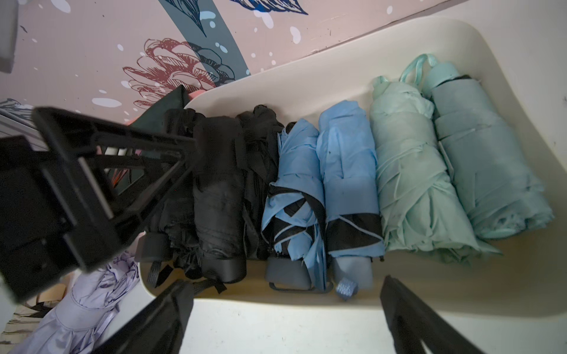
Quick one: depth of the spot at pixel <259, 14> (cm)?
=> 35.2 cm
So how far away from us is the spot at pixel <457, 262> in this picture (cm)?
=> 17.5 cm
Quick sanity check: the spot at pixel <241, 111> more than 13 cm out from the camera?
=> yes
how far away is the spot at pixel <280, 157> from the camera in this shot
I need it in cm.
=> 23.8 cm
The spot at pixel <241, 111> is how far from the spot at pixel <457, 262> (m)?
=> 0.312 m
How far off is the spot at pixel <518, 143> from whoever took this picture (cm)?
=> 14.5 cm
